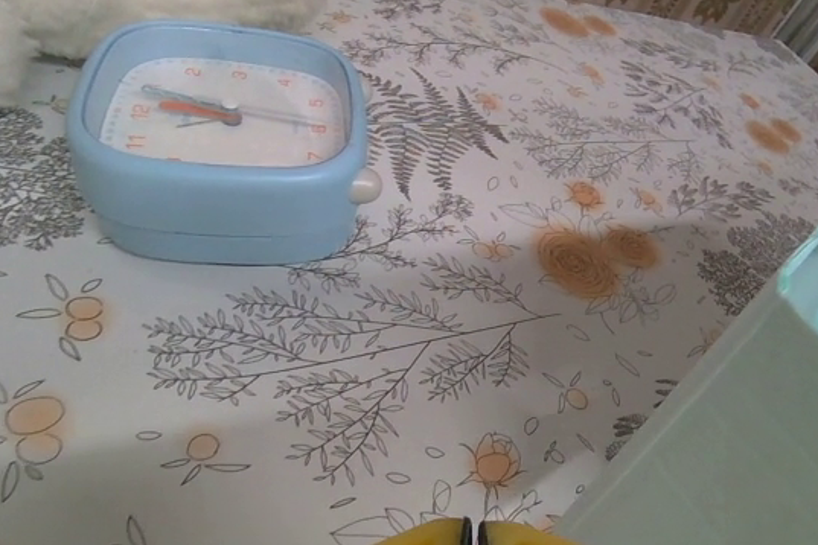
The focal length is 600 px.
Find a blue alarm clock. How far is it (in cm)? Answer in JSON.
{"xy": [218, 137], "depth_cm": 19.7}
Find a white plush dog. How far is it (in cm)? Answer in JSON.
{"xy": [55, 9], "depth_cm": 20.1}
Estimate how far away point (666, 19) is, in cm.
54.9
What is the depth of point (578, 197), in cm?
31.4
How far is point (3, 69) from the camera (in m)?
0.193
